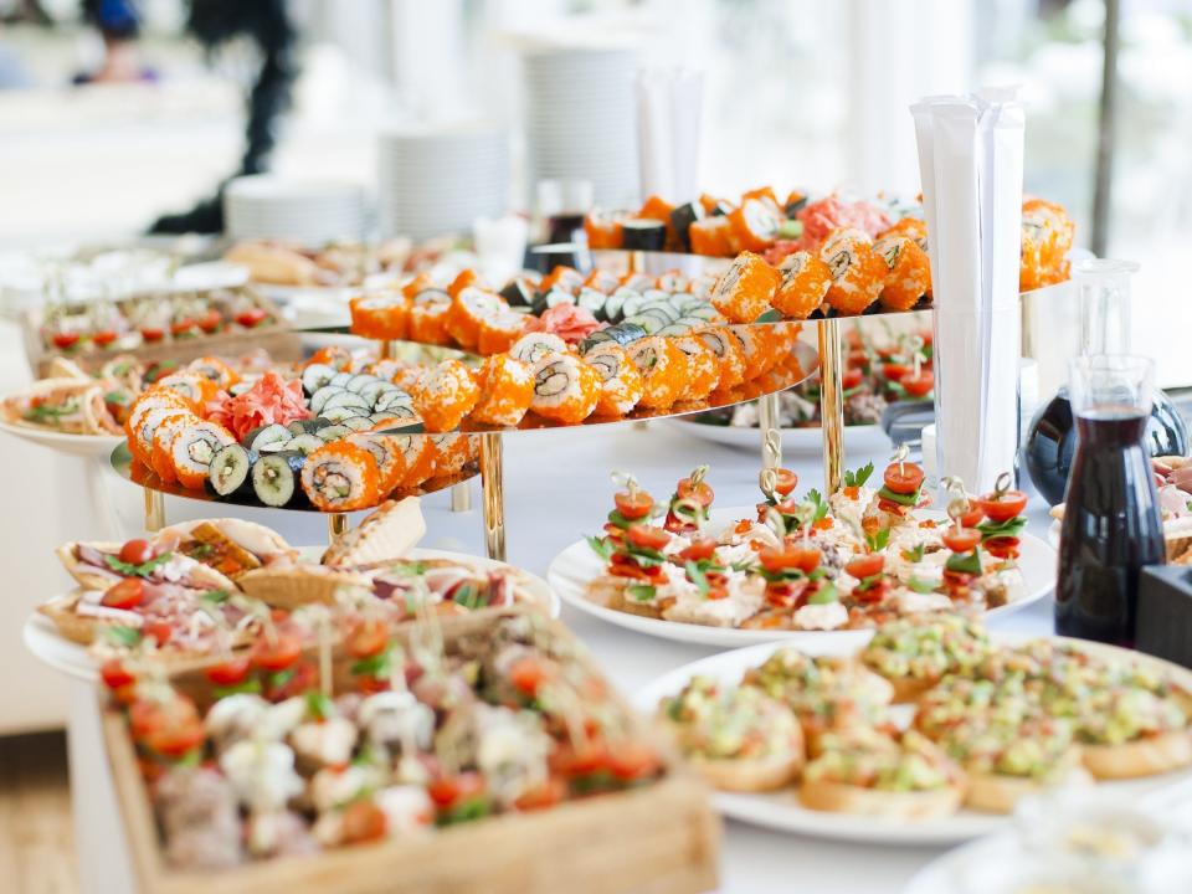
Report the longest visible dimension of the serving platter seen at (85, 666). Give it in meters. Round it. Leave out the unit.
0.3
What's nearer the camera in this picture, the serving platter seen at (85, 666) or the sushi roll seen at (852, 271)?
serving platter
How far off is the gold stand pole seen at (832, 404) from whoever took this picture? Give it in meters. Round it. Leave out the unit.
1.6
